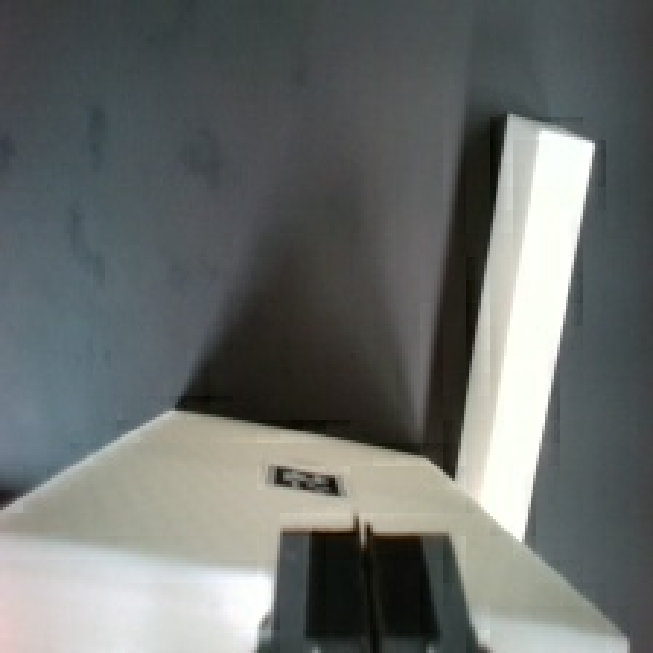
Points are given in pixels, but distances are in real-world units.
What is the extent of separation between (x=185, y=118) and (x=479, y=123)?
0.122 m

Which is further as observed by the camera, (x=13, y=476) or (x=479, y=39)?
(x=13, y=476)

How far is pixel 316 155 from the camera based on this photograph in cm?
19.3

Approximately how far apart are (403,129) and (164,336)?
11.6 cm

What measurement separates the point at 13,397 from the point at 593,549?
0.283 metres

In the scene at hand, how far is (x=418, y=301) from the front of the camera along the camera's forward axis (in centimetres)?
20.7

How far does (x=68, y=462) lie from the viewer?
0.709 feet

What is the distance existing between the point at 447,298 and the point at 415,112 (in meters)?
0.049

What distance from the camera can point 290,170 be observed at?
0.194 m

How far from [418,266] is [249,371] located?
0.266 feet

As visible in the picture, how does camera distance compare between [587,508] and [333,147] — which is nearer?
[333,147]

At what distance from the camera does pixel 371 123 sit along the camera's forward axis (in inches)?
7.52

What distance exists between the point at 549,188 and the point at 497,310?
0.035 meters

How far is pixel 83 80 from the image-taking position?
0.185m

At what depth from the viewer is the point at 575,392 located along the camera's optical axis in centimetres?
21.8

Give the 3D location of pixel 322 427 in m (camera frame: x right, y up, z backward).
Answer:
(-0.004, -0.028, -0.217)

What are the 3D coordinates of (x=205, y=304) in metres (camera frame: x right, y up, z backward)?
(-0.056, 0.004, -0.204)

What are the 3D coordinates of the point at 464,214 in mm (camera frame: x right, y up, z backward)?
(58, 26, -200)

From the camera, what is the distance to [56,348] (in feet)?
0.675

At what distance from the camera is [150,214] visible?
0.196m

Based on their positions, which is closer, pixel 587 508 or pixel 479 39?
pixel 479 39
